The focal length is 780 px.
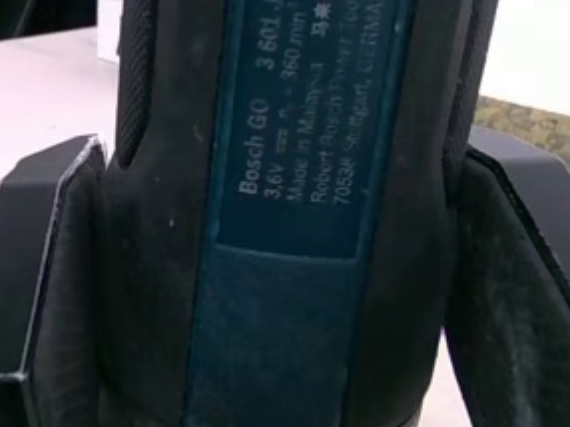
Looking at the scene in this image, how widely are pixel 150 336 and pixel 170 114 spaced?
0.075ft

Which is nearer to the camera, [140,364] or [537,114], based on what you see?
[140,364]

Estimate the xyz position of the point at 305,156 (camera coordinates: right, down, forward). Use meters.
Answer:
(0.002, -0.005, 0.069)

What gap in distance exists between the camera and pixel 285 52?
0.215 ft

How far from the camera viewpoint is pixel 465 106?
74 mm

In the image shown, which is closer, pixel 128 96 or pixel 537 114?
pixel 128 96

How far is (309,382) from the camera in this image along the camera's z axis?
3.08 inches

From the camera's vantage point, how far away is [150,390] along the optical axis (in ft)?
0.264

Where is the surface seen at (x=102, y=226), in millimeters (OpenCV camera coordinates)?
(-19, 1, 79)

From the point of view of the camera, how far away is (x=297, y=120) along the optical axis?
0.068m

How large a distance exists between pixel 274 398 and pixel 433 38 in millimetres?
37

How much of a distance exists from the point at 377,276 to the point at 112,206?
0.026 meters

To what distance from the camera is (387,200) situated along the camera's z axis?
0.072 m

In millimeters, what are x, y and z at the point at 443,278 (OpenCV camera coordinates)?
(15, 6, 80)

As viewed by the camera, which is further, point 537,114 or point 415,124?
point 537,114

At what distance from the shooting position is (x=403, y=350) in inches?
3.16

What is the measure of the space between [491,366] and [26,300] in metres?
0.041

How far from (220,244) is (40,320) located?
0.018 meters

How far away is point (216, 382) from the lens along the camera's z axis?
0.256 feet

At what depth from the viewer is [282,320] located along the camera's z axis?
0.075 meters
